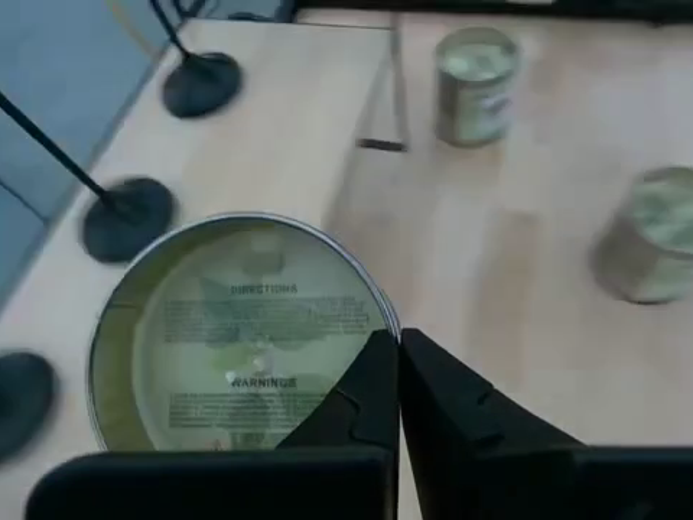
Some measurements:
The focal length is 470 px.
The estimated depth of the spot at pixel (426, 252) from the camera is 0.446 m.
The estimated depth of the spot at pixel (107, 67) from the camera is 2.082 m.
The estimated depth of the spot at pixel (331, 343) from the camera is 0.127 m.
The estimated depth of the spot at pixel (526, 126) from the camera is 0.498 m.
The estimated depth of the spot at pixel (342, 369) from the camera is 0.125 m.
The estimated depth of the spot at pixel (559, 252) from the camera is 0.424 m.
